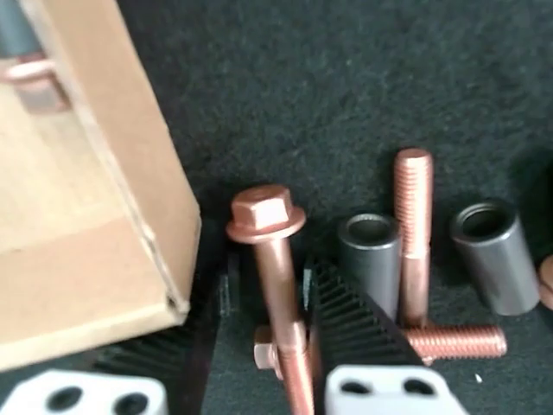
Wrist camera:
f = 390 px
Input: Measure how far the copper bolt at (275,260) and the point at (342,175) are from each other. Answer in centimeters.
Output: about 3.0 cm
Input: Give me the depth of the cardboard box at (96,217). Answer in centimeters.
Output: about 11.5 cm
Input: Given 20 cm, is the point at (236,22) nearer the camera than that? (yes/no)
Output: yes
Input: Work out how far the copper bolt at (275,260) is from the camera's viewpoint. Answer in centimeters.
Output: about 10.7 cm
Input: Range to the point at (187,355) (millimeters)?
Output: about 84 mm
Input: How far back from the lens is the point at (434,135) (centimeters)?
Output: about 10.3 cm
